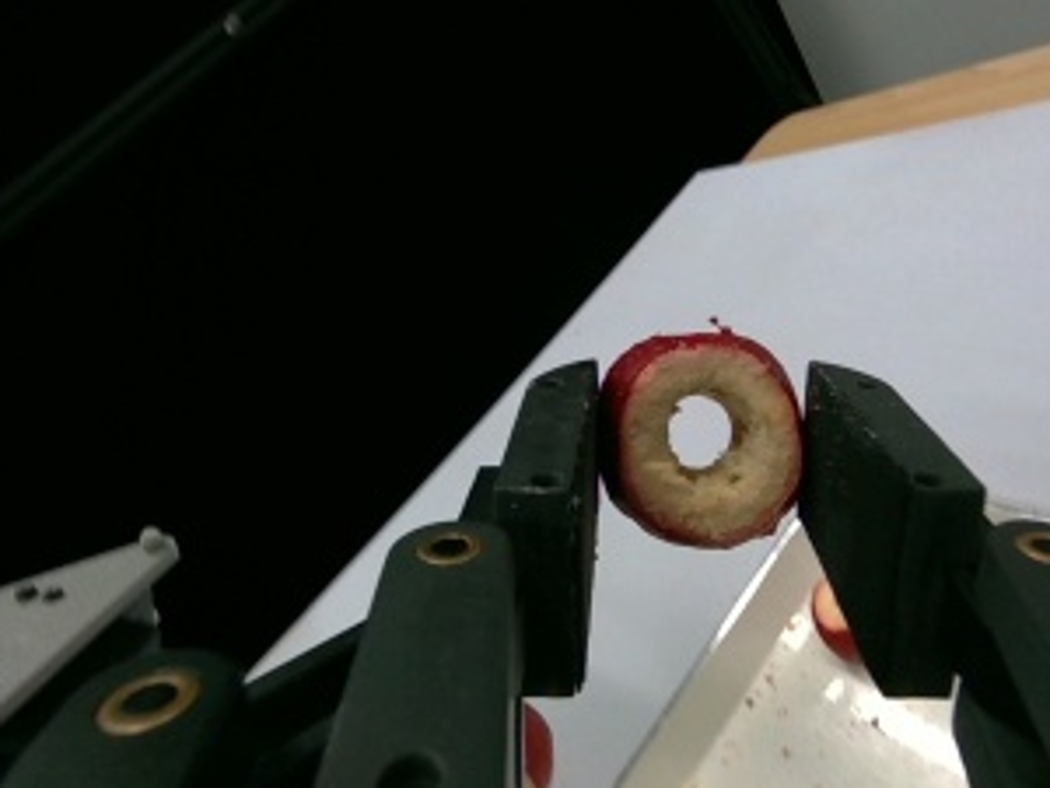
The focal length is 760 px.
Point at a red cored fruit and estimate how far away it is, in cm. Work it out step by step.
Location: (715, 506)
Endpoints: (700, 334), (700, 544)
Span in the image = 544 − 334 = 210 px
Real span ≈ 2.3 cm
Distance from the camera = focal length × real span ÷ span in the image = 760 × 2.3 ÷ 210 = 8.3 cm
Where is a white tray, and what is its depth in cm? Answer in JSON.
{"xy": [778, 723], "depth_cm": 22.8}
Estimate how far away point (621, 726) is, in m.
0.269
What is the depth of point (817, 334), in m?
0.364
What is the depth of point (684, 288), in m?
0.498
